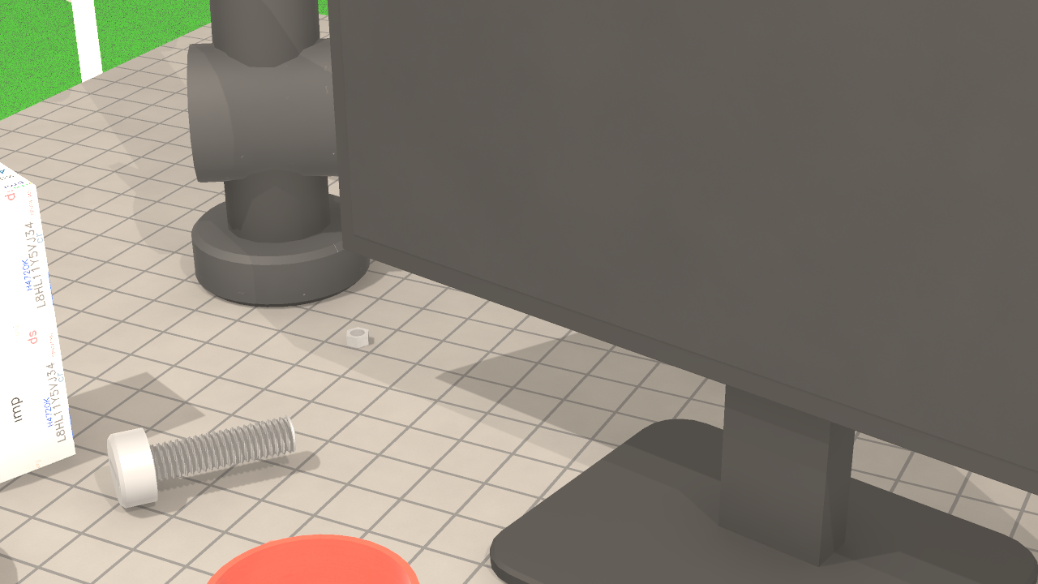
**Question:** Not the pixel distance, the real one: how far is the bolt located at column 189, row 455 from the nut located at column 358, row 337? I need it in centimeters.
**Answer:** Roughly 17cm in a straight line.

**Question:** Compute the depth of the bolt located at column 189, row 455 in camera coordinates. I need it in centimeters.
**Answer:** Depth: 86cm.

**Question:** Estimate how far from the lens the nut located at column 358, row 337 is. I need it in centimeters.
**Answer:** 101cm or so.

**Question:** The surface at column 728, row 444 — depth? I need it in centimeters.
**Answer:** 80cm or so.

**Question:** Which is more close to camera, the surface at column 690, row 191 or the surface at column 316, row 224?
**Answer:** The closer one is the surface at column 690, row 191.

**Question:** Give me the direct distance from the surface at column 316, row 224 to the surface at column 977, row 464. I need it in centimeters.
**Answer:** Roughly 50cm.

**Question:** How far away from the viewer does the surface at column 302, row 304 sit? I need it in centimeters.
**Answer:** Depth: 106cm.

